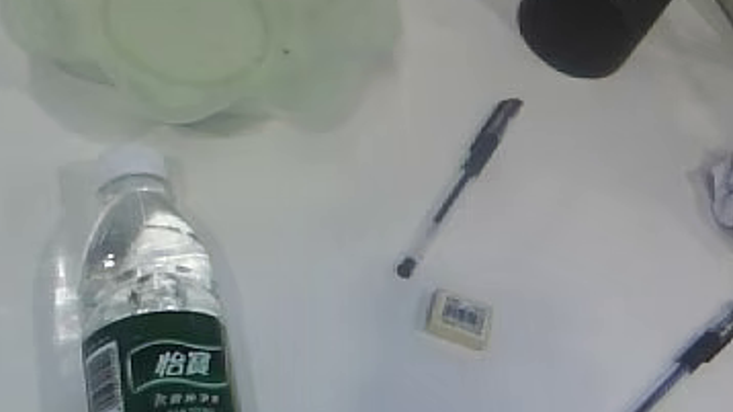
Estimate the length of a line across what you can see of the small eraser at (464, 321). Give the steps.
Actual span ≈ 3.4 cm
Edges: (428, 309), (490, 330)
Span in the image = √((490 − 428)² + (330 − 309)²) = 65 px
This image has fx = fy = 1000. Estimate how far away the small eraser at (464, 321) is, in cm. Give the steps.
Distance from the camera = focal length × actual span ÷ span in the image = 1000 × 3.4 ÷ 65 = 52.3 cm
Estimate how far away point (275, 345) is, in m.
0.485
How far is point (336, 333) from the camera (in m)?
0.499
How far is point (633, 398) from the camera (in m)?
0.534
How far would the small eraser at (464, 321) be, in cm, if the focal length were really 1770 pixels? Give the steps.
Distance from the camera = focal length × actual span ÷ span in the image = 1770 × 3.4 ÷ 65 = 92.6 cm
